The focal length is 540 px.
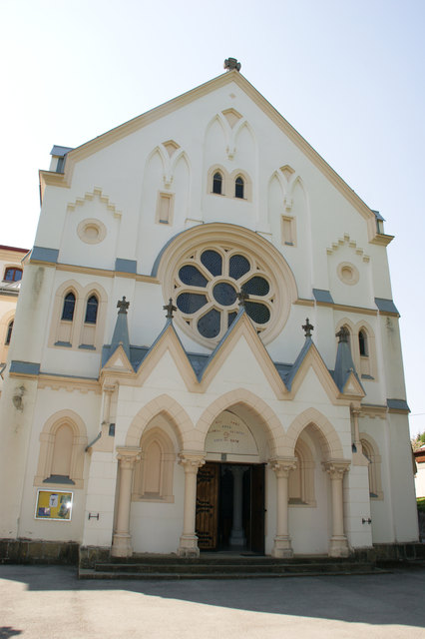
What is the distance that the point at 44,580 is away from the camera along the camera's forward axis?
1131 centimetres

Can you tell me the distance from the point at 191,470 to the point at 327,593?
179 inches

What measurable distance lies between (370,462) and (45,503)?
10311 mm

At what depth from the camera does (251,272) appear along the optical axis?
18938mm

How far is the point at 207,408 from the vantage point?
14.5m

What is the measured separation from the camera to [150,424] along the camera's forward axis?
49.6 feet

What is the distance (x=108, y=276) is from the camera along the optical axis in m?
16.9

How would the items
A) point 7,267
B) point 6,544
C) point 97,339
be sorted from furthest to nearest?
point 7,267
point 97,339
point 6,544

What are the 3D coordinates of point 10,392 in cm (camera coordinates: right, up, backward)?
(-556, -202, -1477)

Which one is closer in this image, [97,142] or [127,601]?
[127,601]

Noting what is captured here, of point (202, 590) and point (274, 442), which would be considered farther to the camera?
point (274, 442)

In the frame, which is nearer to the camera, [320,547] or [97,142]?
[320,547]

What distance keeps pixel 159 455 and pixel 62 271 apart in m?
6.36

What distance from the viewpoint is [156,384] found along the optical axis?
562 inches

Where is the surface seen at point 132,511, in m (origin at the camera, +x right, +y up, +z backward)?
(-2.15, -5.13, -14.34)

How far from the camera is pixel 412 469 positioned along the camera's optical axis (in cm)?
1828

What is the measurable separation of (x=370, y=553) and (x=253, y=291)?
8.95 meters

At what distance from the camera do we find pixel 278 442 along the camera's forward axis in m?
14.9

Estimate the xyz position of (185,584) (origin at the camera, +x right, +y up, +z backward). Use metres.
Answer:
(-0.58, -5.64, -11.43)

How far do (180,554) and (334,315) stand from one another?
992cm

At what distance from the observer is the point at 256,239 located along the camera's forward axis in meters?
19.1

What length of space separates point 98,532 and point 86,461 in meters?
2.42

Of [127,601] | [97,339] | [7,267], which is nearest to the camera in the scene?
[127,601]
